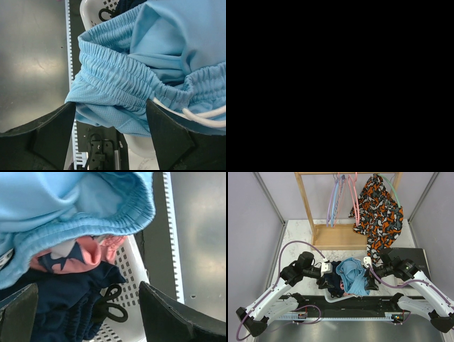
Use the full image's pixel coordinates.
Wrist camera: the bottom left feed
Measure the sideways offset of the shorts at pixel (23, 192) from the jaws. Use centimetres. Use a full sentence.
For the fingers to line up with the shorts at pixel (23, 192), the hand should shift 4.7 centimetres to the left.
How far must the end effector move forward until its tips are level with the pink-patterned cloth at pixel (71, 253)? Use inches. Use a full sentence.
The approach-axis offset between the TCP and the pink-patterned cloth at pixel (71, 253) is 2.5 inches.
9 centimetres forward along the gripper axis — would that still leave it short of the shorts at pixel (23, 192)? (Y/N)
N
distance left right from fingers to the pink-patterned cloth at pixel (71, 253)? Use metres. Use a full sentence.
Measured sideways from the fingers, the position of the pink-patterned cloth at pixel (71, 253) is 0.017 metres to the left.
